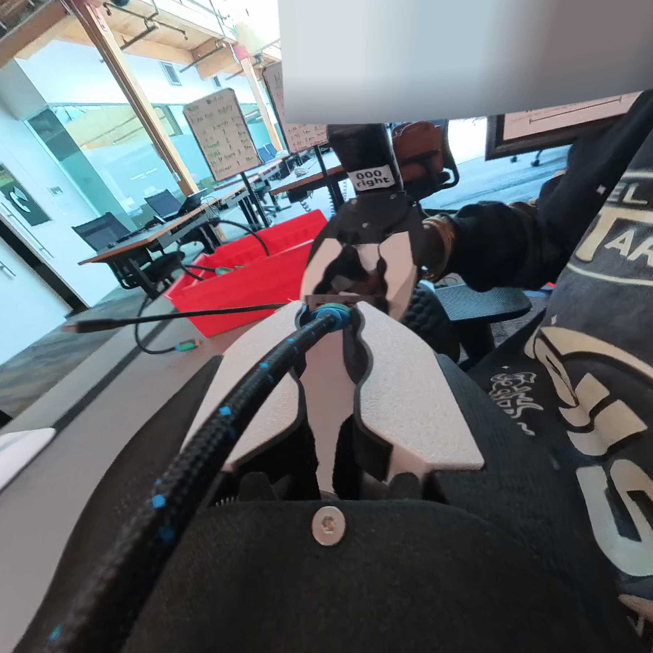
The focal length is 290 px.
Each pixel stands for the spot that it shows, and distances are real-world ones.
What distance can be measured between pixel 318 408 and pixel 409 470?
0.248 m

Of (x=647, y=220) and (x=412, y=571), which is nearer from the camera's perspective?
(x=412, y=571)

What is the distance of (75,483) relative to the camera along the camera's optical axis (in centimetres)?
34.1

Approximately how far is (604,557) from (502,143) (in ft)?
1.791

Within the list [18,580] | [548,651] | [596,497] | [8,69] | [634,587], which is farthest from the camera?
[8,69]

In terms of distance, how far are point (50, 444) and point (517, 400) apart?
0.599 metres

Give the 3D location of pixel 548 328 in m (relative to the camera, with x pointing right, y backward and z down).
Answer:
(0.164, -0.210, 0.001)

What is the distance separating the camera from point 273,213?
4870 millimetres

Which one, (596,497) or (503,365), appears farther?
(503,365)

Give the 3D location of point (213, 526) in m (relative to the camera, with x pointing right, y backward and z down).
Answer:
(-0.019, -0.050, 0.034)

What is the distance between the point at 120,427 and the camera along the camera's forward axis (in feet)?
1.318

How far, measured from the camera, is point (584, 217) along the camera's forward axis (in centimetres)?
27.7

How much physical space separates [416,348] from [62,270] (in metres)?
5.586

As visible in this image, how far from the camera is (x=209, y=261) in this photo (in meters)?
0.649

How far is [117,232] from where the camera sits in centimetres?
285.8

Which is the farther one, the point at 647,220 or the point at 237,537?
the point at 647,220

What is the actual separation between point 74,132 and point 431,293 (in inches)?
241.98

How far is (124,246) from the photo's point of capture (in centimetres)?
219.8

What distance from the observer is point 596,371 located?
0.163 meters

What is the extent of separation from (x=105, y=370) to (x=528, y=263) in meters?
0.729

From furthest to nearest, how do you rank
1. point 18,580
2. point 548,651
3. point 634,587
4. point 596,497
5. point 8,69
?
point 8,69 > point 18,580 > point 596,497 > point 634,587 > point 548,651

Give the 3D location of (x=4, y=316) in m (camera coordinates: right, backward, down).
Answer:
(-3.970, -3.647, -0.122)

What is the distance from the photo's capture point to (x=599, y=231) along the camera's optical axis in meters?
0.194
